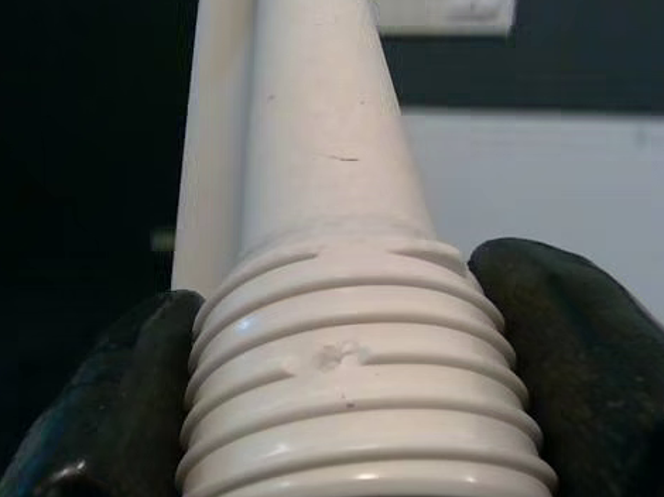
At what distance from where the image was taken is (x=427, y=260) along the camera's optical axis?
0.07 m

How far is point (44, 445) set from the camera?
0.199ft

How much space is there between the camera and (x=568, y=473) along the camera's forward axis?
0.219 ft

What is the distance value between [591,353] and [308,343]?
0.104 feet

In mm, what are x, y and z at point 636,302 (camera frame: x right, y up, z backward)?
(37, -7, -73)

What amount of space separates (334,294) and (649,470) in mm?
36

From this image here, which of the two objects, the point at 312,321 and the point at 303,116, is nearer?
the point at 312,321

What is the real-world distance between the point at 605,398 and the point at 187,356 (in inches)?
2.01

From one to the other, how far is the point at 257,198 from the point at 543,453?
0.05m

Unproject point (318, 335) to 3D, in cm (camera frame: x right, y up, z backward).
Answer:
(-0.2, -1.0, -6.5)

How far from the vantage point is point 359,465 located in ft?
0.19

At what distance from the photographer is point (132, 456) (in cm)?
6.2

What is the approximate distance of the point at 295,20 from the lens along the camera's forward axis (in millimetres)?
108

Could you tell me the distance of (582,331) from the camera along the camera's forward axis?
6.8 centimetres

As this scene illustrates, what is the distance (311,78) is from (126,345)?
0.177 feet

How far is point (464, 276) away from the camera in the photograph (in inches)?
3.09

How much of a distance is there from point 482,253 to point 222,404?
46 mm

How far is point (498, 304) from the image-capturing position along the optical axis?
8.2cm

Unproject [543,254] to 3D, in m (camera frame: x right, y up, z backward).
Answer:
(0.029, -0.001, -0.082)

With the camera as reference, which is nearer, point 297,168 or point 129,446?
point 129,446
